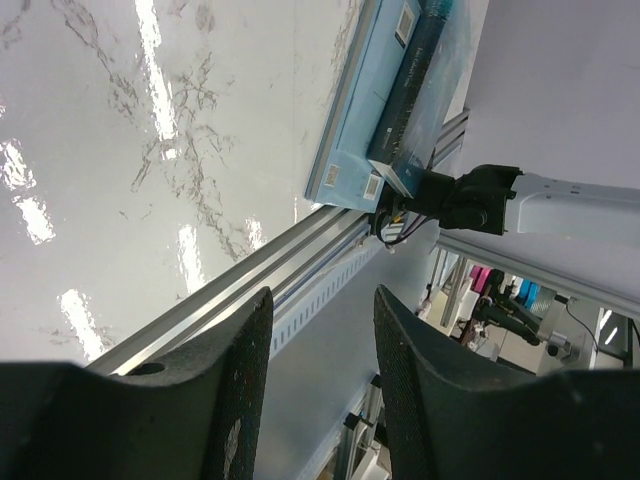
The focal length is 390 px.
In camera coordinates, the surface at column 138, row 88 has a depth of 188mm.
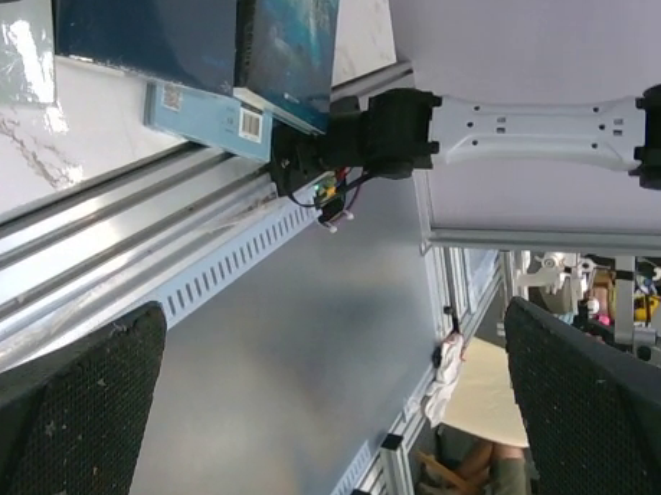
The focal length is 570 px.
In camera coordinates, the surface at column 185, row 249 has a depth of 488mm.
